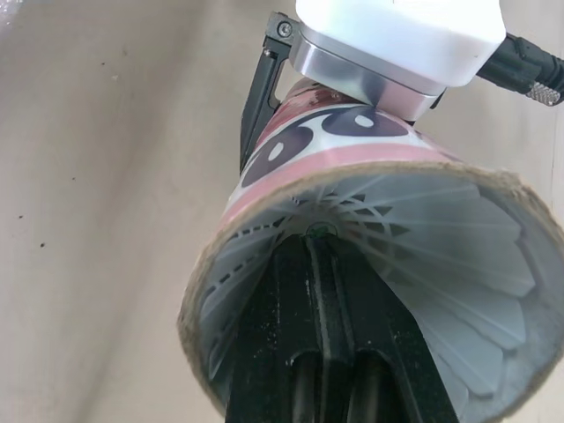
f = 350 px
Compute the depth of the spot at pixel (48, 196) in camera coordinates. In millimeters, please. From the viewpoint of this photo, the spot at pixel (48, 196) is 164 mm away.
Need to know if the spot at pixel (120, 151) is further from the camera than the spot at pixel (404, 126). yes
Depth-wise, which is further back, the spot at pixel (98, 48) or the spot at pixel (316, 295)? Of the spot at pixel (98, 48) and the spot at pixel (316, 295), the one with the larger depth is the spot at pixel (98, 48).
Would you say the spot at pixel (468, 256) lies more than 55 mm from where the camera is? yes
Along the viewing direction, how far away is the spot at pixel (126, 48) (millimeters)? Relative to the camera, the spot at pixel (126, 48) sits at a depth of 186 mm.
